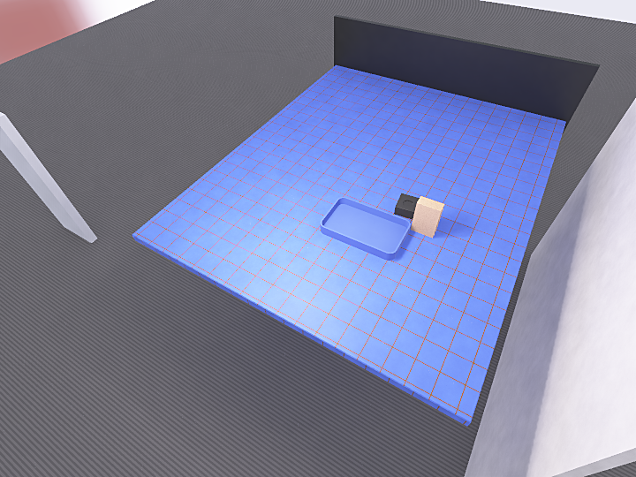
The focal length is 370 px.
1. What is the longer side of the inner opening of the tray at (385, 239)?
23 cm.
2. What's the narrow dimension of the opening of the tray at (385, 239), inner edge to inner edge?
14 cm.
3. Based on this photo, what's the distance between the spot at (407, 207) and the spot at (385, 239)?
14 cm.
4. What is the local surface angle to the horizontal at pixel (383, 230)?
0°.
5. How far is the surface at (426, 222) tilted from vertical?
0°.
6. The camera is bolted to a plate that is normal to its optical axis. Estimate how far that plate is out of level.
40°.
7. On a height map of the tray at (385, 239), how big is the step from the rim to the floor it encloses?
3 cm.
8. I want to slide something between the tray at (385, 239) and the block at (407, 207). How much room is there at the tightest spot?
3 cm.
